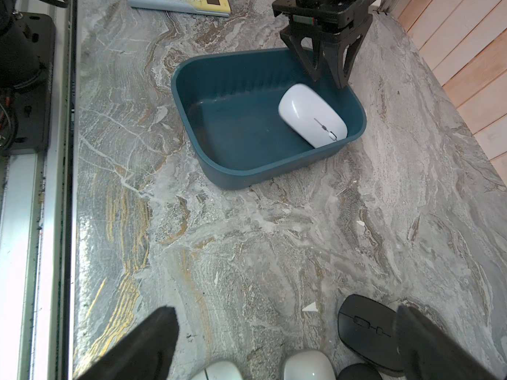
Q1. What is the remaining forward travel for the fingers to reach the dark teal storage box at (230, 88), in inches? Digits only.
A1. 12.4

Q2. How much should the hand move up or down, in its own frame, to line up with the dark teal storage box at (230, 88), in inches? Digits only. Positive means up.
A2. 1.5

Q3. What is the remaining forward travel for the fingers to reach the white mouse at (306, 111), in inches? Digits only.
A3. 12.0

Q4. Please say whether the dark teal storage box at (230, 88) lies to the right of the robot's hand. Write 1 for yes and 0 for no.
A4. 0

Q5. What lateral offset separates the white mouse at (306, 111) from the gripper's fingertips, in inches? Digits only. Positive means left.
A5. -0.9

